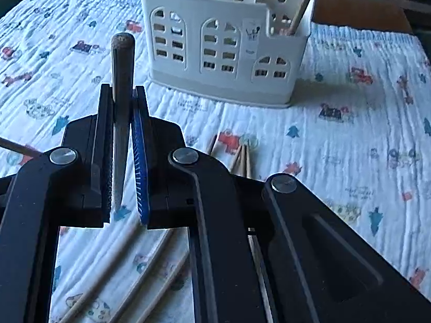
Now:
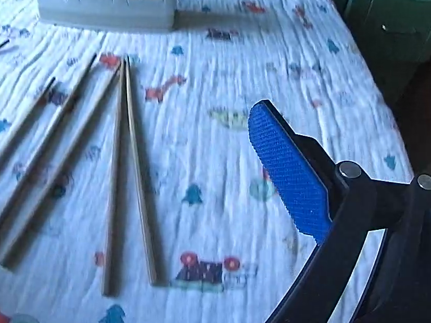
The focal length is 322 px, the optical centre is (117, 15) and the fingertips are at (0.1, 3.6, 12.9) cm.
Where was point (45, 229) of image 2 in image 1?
[163, 317]
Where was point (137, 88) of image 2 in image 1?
[256, 176]
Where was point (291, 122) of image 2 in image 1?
[384, 218]
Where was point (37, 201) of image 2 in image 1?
[158, 293]
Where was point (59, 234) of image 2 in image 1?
[175, 321]
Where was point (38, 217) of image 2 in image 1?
[158, 307]
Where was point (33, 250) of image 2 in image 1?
out of view
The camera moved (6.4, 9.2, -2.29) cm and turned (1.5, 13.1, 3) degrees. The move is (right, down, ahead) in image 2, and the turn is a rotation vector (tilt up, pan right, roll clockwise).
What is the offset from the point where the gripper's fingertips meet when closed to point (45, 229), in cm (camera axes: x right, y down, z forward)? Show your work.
Match in image 1: (163, 317)
Lens distortion: too large to triangulate
Depth by eye ≈ 19.2 cm
Right of the camera ≈ -5.2 cm
Down from the camera ≈ 15.6 cm
Offset = (right, down, depth) - fingertips = (-5.2, 15.6, 19.2) - (0.1, 3.6, 12.9) = (-5.3, 12.0, 6.3) cm
Between the fingers? no
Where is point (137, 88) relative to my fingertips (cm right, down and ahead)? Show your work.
Match in image 1: (256, 176)
Lens distortion: too large to triangulate
Depth by eye ≈ 31.5 cm
Right of the camera ≈ 2.0 cm
Down from the camera ≈ 7.3 cm
Offset = (right, down, depth) - fingertips = (2.0, 7.3, 31.5) - (0.1, 3.6, 12.9) = (1.9, 3.7, 18.6) cm
Between the fingers? no
